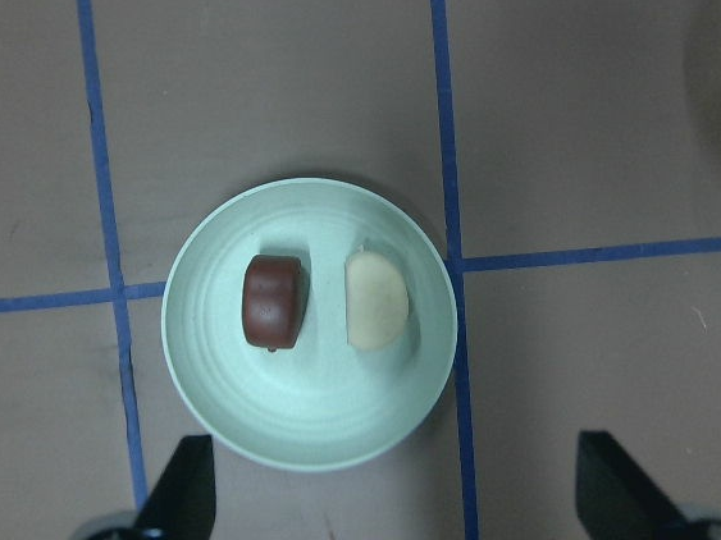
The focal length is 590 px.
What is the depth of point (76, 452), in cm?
44.3
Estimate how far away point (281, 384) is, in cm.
43.2
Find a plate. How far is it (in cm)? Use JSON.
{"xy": [323, 405], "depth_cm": 43.1}
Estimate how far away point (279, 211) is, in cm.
41.6
